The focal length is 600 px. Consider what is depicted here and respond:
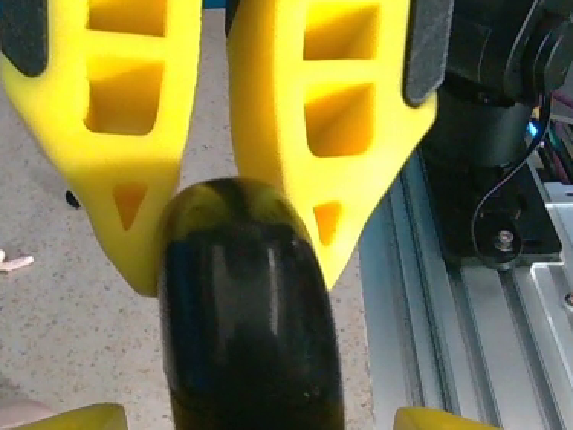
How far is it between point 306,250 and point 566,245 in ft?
1.141

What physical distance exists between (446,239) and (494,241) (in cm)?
2.8

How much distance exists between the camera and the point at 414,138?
0.296 feet

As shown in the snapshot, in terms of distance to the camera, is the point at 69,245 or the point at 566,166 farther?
the point at 566,166

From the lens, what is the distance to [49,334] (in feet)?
1.113

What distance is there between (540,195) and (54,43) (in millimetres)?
387

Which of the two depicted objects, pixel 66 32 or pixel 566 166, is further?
pixel 566 166

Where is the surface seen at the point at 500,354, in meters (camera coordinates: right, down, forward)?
(0.114, 0.074, 0.324)

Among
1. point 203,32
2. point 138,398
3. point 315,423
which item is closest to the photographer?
point 315,423

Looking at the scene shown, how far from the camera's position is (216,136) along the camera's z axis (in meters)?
0.465

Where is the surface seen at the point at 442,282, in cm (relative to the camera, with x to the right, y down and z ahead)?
(9.3, 4.0, 36.1)

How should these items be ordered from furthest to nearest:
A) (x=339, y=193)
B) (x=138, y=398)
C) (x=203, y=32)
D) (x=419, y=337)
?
(x=203, y=32), (x=419, y=337), (x=138, y=398), (x=339, y=193)

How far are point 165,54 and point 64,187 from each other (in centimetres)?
38.2

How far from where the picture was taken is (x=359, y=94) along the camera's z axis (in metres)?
0.090

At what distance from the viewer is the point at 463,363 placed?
0.321 meters

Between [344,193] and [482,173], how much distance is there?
1.105ft

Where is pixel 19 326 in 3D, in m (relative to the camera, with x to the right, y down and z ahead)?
(-0.159, 0.066, 0.344)

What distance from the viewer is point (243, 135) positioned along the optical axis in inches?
3.82

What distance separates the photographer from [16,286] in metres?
0.365

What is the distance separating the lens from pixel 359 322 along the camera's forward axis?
0.341 m

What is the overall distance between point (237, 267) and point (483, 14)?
298mm

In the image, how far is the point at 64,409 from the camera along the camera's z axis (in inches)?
12.06

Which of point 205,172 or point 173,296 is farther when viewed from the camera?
point 205,172
